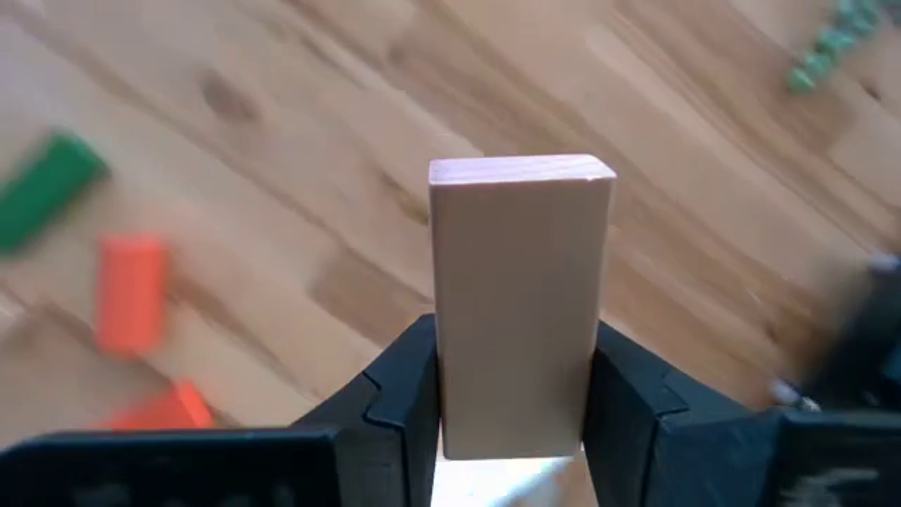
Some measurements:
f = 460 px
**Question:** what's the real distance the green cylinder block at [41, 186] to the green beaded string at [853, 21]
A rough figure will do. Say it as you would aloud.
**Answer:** Four hundred eighty-two millimetres

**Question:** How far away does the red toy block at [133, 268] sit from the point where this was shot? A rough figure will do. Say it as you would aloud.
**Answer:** Two hundred forty-four millimetres

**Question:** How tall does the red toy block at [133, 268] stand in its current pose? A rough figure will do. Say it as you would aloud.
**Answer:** Twenty-seven millimetres

